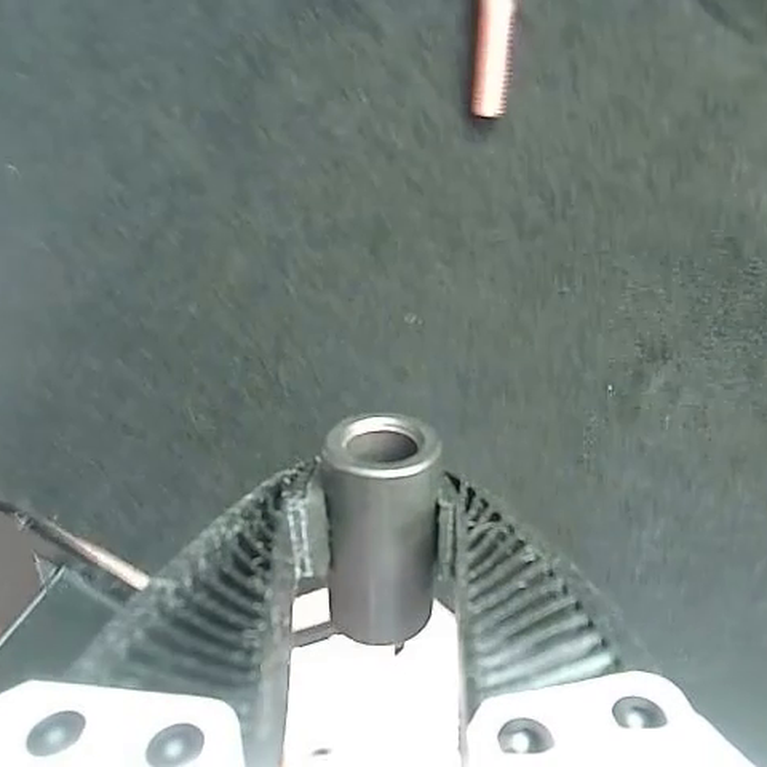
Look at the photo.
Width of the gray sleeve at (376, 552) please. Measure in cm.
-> 1.8 cm
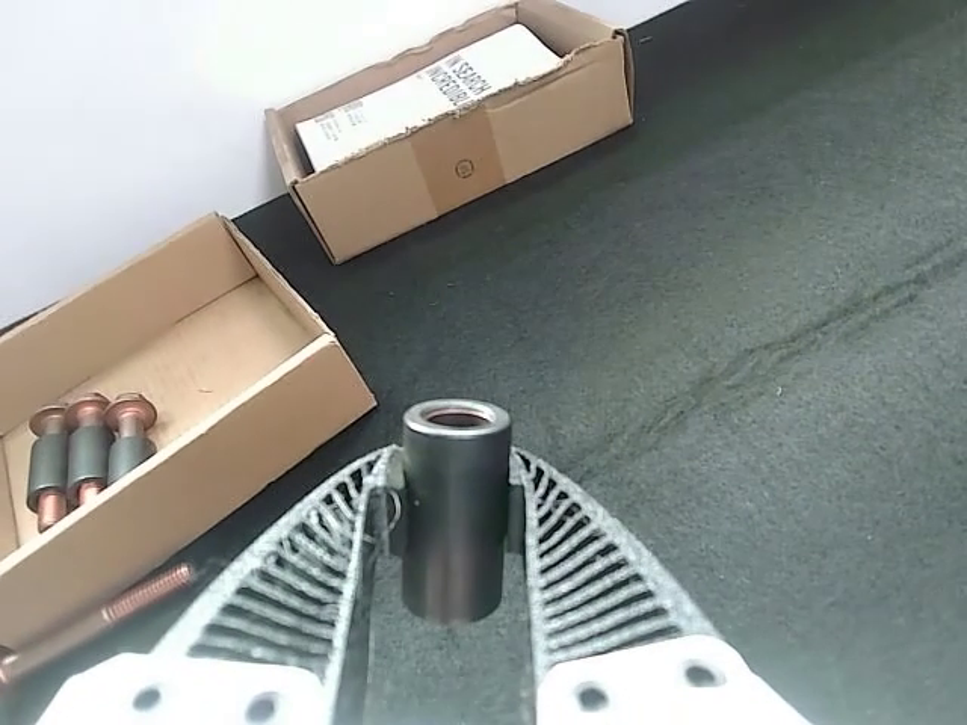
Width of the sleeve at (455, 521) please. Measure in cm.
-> 1.9 cm
